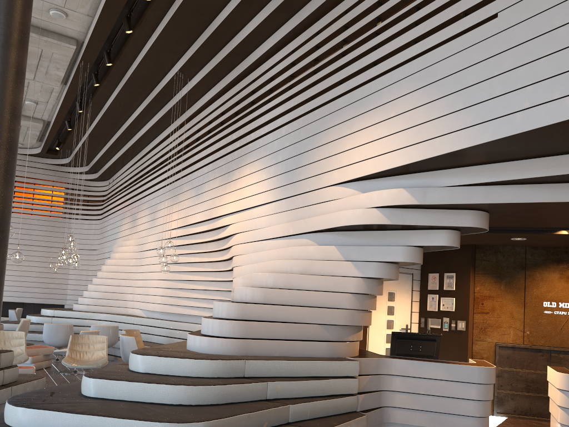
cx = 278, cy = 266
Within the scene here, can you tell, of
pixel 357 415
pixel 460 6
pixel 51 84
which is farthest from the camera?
pixel 51 84

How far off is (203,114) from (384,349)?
5740 mm

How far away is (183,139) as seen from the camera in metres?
10.7

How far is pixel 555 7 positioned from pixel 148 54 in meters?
7.11

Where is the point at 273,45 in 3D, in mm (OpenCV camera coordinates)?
(-76, -3257, 7217)

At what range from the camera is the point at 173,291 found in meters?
10.7

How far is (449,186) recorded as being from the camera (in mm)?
4826

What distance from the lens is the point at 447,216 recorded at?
497cm

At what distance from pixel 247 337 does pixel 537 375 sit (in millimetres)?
4686

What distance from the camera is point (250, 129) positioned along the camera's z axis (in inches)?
305

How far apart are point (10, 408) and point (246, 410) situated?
1.84 metres

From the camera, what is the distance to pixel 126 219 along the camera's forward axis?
550 inches

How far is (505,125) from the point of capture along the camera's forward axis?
388 centimetres

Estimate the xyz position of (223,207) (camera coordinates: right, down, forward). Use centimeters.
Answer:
(-94, -101, 835)

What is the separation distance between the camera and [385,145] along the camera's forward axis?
5049mm

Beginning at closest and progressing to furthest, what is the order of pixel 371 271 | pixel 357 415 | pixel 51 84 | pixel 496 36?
1. pixel 496 36
2. pixel 357 415
3. pixel 371 271
4. pixel 51 84

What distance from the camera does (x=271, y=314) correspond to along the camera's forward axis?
17.1ft

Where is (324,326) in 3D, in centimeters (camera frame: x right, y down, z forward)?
(50, 65, 534)

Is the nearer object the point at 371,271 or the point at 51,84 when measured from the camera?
the point at 371,271

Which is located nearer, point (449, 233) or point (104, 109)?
point (449, 233)

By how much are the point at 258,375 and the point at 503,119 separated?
307cm

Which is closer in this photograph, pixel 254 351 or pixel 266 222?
pixel 254 351

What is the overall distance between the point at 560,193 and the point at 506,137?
3.13 ft
